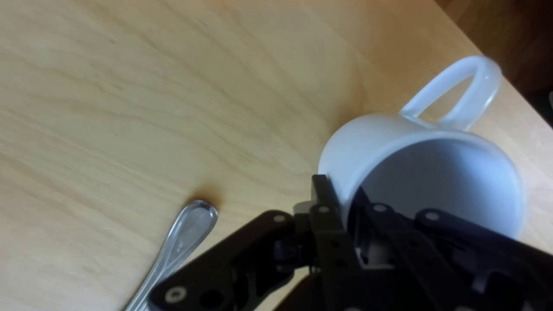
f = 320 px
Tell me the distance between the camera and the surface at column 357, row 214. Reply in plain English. Relative to the camera, the surface at column 357, row 214 sits at a depth of 0.138m.
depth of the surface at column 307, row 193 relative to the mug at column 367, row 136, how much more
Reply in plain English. The front-to-back separation from the mug at column 367, row 136 back to the surface at column 307, row 193 is 0.087m.
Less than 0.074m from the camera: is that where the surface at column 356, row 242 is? No.
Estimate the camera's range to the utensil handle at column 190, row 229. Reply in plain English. Judging by eye, the utensil handle at column 190, row 229 is 0.224m from the camera.
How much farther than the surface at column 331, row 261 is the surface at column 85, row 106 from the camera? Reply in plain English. The difference in camera distance, the surface at column 85, row 106 minus the surface at column 331, row 261, is 0.110m.
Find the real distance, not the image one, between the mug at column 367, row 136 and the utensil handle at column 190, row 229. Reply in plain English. The distance separating the mug at column 367, row 136 and the utensil handle at column 190, row 229 is roughly 0.140m.
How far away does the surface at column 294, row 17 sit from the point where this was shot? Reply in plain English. Seen from the camera, the surface at column 294, row 17 lies at a depth of 0.210m.
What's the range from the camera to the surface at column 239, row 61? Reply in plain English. The image puts the surface at column 239, row 61 at a depth of 0.210m.
